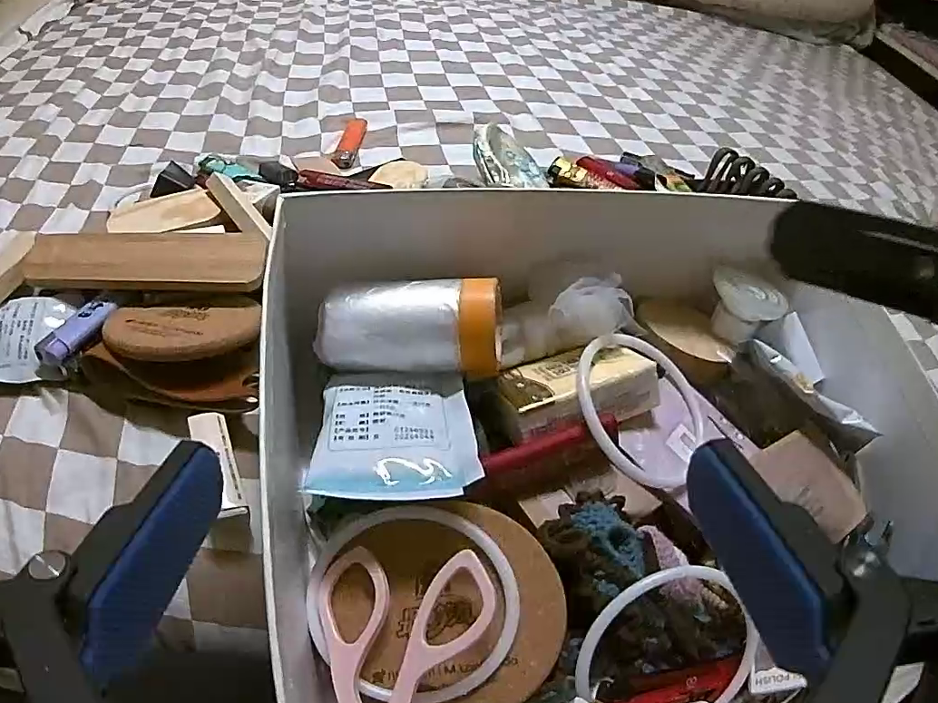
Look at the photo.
Is the packet at pixel [397, 435] more than 4 in wide, edge to edge?
No
Range to the packet at pixel [397, 435], in inches? No need to be exact.
8
Can you estimate how far the cork disc at pixel [412, 551] is from the white box at pixel [664, 243], in inches? No need to be exact.
8
Is the white box at pixel [664, 243] or is the cork disc at pixel [412, 551] the farther one from the camera?
white box
